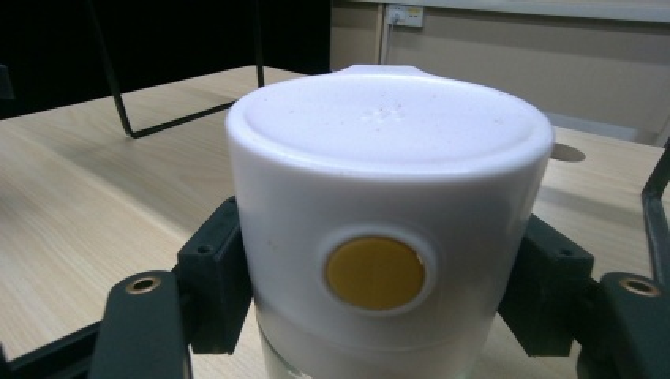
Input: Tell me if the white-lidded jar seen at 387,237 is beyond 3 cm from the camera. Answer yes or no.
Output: Yes.
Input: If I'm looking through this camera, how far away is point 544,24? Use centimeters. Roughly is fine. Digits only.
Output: 130
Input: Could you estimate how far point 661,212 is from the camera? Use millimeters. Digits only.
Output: 317
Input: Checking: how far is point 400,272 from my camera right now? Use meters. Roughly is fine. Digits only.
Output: 0.06
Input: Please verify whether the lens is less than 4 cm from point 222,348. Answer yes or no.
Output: No.
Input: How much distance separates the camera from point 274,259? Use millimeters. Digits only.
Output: 65
